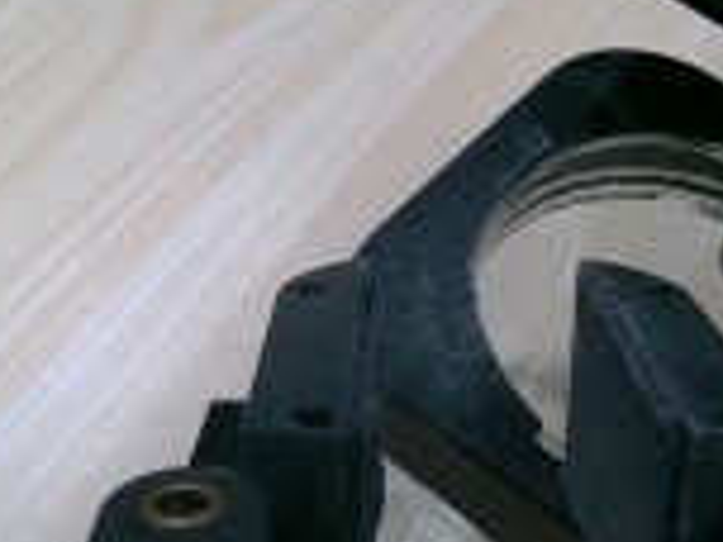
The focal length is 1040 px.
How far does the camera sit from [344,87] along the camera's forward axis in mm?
263

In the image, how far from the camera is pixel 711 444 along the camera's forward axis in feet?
0.250

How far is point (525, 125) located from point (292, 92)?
13.5cm

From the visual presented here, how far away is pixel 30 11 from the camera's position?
0.270 meters

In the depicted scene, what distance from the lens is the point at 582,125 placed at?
0.135 metres

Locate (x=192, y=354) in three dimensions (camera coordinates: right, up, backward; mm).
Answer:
(-34, -17, -211)

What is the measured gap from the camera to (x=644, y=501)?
0.082 meters

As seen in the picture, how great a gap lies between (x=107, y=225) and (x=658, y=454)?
0.562 ft

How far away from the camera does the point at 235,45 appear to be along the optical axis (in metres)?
0.269

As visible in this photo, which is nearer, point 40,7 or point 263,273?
point 263,273

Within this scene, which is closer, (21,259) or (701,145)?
(701,145)

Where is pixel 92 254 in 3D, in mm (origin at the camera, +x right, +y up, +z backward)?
(-57, 3, -225)

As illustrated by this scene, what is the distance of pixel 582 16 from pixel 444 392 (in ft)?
0.668

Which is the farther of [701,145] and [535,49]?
[535,49]

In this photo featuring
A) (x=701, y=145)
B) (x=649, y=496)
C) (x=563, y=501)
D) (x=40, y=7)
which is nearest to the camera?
(x=649, y=496)

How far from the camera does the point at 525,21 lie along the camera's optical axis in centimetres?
28.4

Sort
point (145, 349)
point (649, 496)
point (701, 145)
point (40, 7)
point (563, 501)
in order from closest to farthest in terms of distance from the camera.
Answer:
point (649, 496), point (563, 501), point (701, 145), point (145, 349), point (40, 7)

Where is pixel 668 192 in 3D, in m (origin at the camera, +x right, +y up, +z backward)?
(0.044, 0.011, -0.147)

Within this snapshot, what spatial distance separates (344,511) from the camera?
78 mm

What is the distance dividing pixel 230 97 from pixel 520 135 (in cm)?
13.9

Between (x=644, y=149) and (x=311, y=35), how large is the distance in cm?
14.9

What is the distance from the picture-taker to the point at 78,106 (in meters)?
0.252

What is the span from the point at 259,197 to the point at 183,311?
35mm
